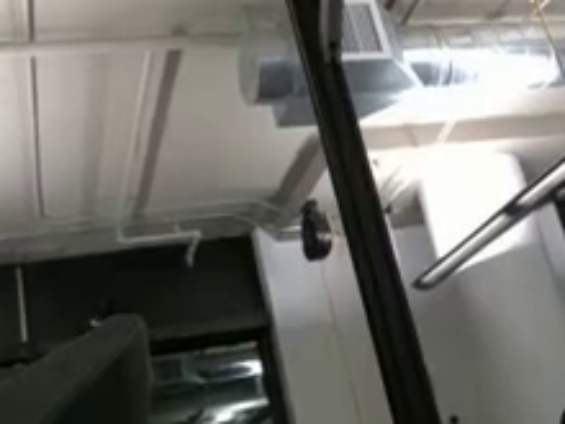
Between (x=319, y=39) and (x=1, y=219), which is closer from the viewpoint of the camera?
(x=319, y=39)

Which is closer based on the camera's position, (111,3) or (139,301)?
(111,3)

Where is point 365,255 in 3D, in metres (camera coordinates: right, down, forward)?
(0.085, 0.044, 0.843)

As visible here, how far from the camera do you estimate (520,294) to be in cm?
463.7

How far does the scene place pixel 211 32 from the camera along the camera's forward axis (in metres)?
3.41

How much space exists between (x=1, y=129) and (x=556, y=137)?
9.246ft

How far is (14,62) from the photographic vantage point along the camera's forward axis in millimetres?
3363

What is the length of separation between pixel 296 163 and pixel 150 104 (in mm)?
1059

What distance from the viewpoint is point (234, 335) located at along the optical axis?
5093mm

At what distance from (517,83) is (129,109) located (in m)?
1.72

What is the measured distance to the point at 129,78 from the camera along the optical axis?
3.60m

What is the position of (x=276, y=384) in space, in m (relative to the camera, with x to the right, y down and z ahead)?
(-0.033, 1.026, 4.978)

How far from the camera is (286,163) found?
457.4 centimetres

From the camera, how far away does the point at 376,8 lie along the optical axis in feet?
10.52

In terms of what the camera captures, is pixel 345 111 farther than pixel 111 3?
No

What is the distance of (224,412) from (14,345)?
1272 millimetres

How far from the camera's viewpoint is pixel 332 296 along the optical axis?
201.64 inches
